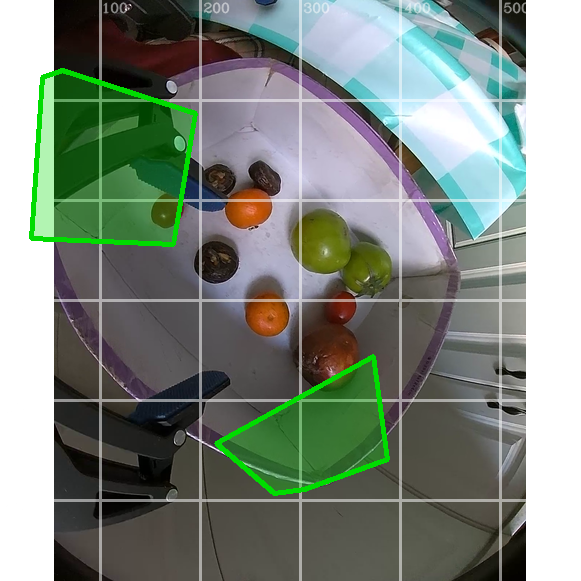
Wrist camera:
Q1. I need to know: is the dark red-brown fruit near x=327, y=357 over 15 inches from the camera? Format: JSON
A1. {"result": false}

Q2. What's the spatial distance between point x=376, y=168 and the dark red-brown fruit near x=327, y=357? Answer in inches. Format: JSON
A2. {"result_in": 7.1}

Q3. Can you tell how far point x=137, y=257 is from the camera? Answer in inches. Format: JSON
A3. {"result_in": 7.3}

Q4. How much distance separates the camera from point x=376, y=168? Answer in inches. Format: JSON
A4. {"result_in": 7.0}

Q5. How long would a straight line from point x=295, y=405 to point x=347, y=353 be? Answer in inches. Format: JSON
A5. {"result_in": 3.6}

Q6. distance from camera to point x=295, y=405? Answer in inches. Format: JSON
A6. {"result_in": 8.8}

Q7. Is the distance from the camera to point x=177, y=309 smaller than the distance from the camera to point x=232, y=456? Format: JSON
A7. {"result": false}

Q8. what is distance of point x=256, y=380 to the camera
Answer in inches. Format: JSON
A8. {"result_in": 8.6}

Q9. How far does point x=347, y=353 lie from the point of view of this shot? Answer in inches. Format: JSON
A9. {"result_in": 7.3}

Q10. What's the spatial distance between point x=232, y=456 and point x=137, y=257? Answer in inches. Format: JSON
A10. {"result_in": 7.6}

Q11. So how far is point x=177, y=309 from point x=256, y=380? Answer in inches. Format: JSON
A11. {"result_in": 4.2}

